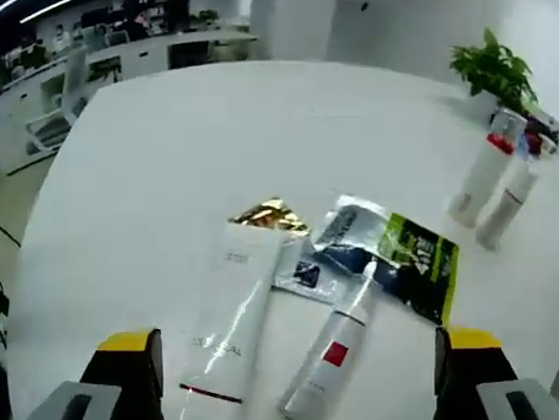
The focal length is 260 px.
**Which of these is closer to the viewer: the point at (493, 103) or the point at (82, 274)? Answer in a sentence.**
The point at (82, 274) is closer to the camera.

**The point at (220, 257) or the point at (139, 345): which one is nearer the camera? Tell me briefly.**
Should be the point at (139, 345).

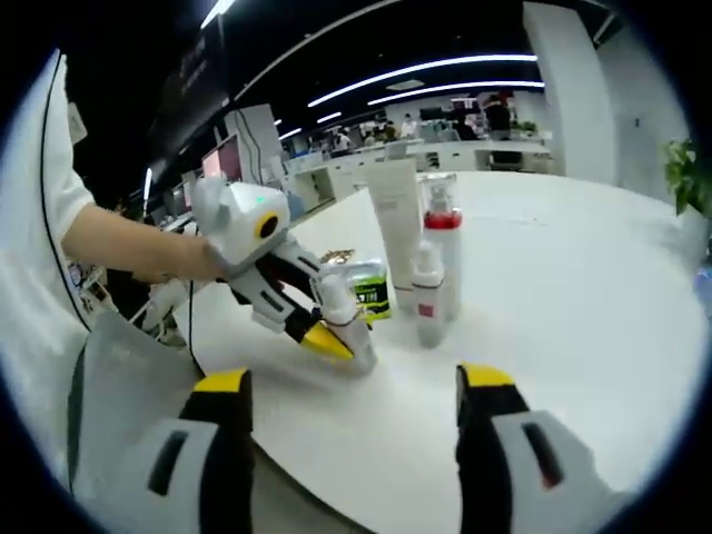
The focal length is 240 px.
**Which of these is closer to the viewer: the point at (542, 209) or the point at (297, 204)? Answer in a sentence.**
The point at (542, 209) is closer to the camera.

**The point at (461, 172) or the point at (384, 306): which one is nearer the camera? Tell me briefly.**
Should be the point at (384, 306).

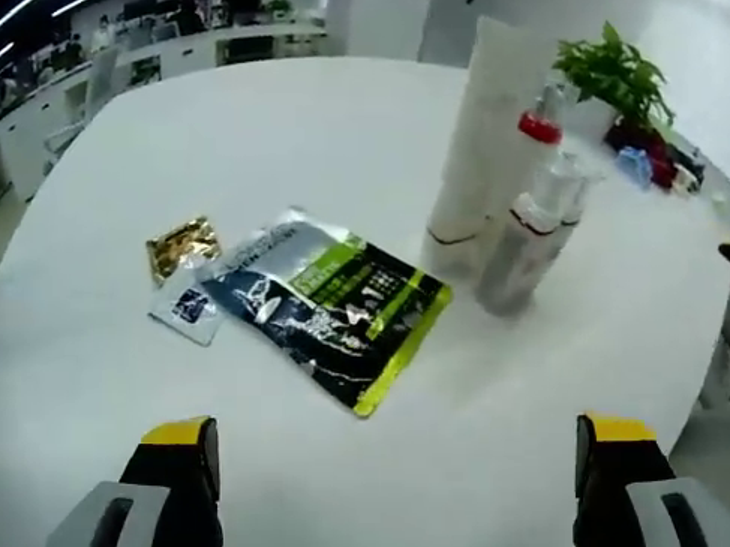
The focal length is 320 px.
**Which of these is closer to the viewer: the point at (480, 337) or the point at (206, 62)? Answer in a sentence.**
The point at (480, 337) is closer to the camera.

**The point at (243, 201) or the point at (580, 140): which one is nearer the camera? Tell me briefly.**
Should be the point at (243, 201).

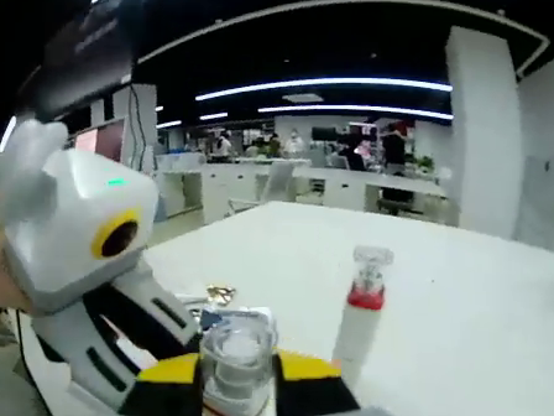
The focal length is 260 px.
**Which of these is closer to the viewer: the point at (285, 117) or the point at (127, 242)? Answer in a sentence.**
The point at (127, 242) is closer to the camera.

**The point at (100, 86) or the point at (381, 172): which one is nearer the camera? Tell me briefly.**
Should be the point at (100, 86).

